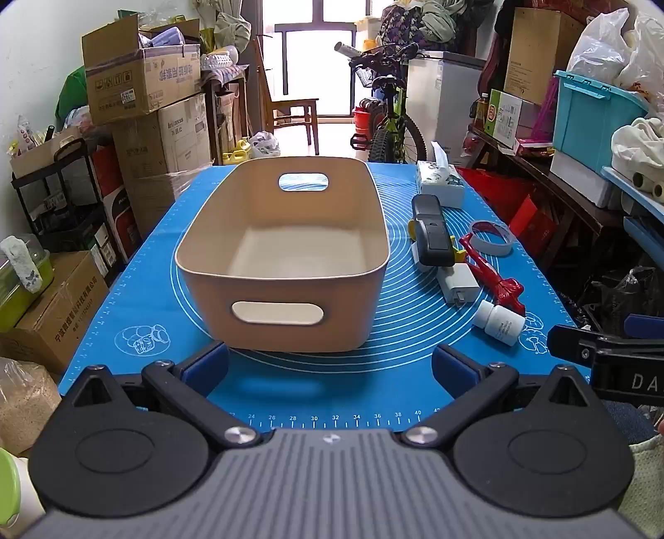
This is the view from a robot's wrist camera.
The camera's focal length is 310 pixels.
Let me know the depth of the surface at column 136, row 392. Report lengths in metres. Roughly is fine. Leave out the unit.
0.08

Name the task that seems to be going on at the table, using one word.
Tidying

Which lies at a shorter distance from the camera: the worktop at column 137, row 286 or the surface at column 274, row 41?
worktop at column 137, row 286

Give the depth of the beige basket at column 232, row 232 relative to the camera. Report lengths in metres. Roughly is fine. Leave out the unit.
0.44

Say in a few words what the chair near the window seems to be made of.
Brown wood

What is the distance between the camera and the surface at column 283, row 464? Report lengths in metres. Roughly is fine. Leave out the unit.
0.05

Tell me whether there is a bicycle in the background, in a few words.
Yes, there is.

